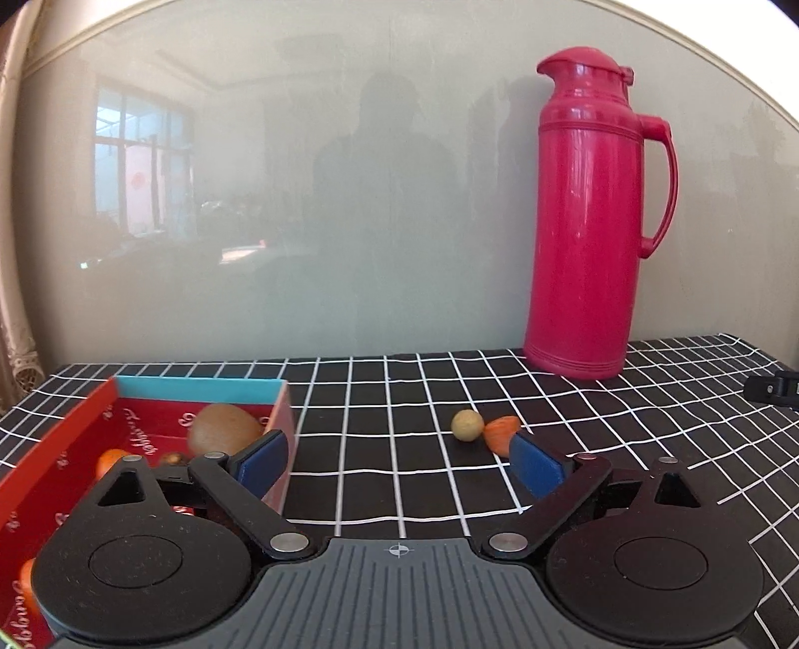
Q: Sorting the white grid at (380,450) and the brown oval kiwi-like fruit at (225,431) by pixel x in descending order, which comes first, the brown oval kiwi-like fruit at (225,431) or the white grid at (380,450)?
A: the white grid
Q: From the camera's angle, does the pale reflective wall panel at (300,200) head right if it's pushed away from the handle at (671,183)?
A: no
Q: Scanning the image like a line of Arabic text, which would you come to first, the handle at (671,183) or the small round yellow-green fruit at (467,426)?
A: the handle
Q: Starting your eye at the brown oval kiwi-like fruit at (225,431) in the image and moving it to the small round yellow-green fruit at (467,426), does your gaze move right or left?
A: right
